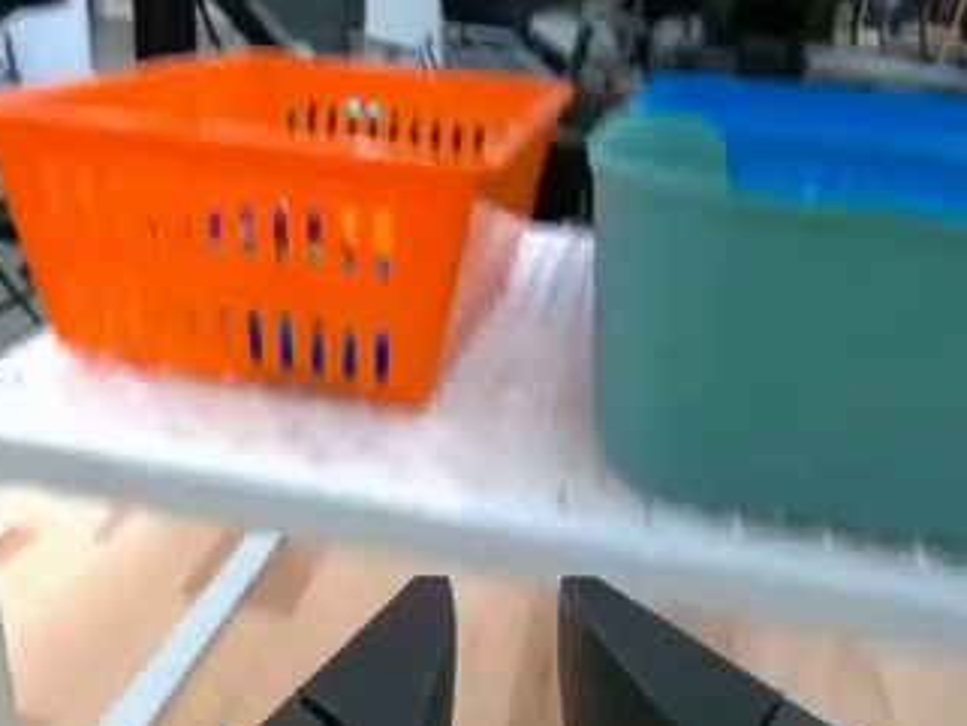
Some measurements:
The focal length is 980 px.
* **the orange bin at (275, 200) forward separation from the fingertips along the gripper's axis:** 10cm.
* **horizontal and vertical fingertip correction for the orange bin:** Left 4cm; up 3cm.
